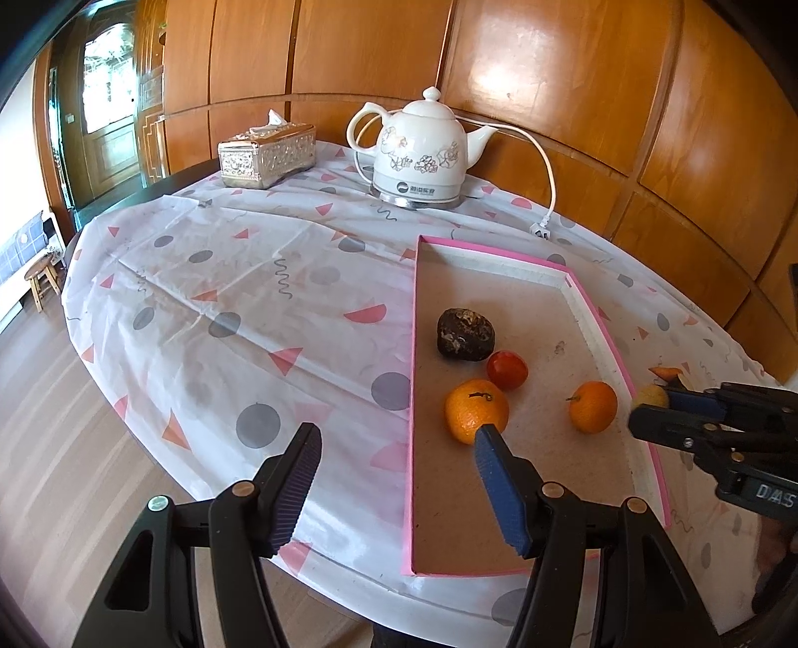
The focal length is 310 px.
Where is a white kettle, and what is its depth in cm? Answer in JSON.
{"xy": [422, 151], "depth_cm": 37.2}
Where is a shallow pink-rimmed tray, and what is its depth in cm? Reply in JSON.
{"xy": [541, 313], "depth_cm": 29.3}
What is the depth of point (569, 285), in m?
0.311
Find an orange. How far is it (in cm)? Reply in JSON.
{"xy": [475, 404], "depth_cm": 17.0}
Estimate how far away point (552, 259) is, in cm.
35.8
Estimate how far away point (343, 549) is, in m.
0.148
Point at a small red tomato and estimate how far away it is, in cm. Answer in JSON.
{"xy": [508, 372], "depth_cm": 20.7}
